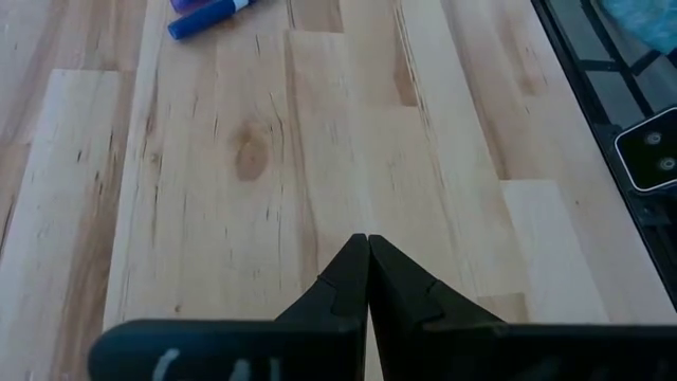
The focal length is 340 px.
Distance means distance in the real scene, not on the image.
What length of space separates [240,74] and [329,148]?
0.07m

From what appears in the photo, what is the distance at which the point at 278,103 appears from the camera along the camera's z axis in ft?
0.70

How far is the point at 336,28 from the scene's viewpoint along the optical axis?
24.9 centimetres

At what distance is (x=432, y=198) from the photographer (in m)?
0.21

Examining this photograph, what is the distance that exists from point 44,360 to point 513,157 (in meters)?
0.28

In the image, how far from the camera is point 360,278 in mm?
75

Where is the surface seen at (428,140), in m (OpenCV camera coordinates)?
(0.058, -0.035, 0.225)

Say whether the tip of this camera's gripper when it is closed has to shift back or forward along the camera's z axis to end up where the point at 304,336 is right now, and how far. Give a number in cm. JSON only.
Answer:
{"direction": "back", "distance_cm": 7.5}

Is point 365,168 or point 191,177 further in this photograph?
point 365,168

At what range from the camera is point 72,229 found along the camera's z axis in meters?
0.16

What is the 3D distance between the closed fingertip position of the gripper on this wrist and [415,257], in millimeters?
89

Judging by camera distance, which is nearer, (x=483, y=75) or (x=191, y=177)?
(x=191, y=177)

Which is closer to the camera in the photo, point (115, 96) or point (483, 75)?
point (115, 96)

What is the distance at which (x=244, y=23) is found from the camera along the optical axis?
0.23 meters

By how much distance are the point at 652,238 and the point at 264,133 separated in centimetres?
26.2

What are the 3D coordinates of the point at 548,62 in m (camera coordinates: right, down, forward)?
(0.172, -0.108, 0.281)

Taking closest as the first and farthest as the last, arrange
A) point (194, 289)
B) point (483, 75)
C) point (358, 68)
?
1. point (194, 289)
2. point (358, 68)
3. point (483, 75)

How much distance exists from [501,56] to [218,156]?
23.1cm

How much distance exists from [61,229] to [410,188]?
0.18 m

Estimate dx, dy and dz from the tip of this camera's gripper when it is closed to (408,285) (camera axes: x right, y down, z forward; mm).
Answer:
(4, 0, -38)

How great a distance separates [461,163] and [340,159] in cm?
8.1

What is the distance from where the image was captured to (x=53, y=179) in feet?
0.56

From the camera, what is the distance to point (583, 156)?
0.25m

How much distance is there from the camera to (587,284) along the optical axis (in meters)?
0.20

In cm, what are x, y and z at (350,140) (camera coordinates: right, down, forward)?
(0.6, -3.3, 21.3)

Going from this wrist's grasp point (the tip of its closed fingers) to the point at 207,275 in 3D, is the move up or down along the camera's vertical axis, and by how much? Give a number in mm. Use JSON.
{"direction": "down", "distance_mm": 21}

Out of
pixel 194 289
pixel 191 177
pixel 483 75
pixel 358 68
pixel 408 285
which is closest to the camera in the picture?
pixel 408 285
